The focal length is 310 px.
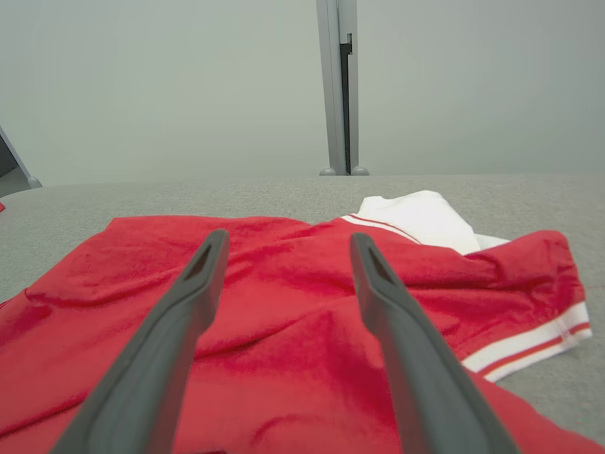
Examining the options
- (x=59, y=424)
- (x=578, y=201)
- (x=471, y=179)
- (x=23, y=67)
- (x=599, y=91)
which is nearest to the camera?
(x=59, y=424)

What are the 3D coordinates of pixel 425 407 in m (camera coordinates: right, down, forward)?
(0.023, 0.033, 0.057)

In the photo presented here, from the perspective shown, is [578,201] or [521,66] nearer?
[578,201]

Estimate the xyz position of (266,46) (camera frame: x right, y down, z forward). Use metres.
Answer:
(-0.069, -0.341, 0.575)

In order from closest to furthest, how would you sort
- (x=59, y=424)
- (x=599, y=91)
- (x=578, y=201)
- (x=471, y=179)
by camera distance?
1. (x=59, y=424)
2. (x=578, y=201)
3. (x=471, y=179)
4. (x=599, y=91)

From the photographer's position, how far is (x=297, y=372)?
16.3cm

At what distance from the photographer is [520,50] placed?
49.7 centimetres

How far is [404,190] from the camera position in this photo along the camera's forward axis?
0.343 m

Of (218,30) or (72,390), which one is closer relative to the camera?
(72,390)

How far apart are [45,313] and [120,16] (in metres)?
0.645

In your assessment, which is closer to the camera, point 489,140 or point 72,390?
point 72,390

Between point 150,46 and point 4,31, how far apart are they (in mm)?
405

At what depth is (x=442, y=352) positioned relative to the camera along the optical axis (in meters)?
0.066

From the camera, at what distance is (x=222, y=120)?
2.225 feet

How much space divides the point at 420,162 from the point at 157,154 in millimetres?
630

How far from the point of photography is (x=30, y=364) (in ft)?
0.624

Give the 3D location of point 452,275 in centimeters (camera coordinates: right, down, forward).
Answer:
(8.9, 2.9, 18.5)

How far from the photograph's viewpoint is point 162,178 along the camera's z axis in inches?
32.09

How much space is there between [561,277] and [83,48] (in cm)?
90.2

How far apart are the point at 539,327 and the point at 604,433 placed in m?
0.054

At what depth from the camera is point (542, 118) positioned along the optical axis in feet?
1.791

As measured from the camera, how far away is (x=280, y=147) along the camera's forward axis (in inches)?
27.00

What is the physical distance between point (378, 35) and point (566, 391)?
1.842ft
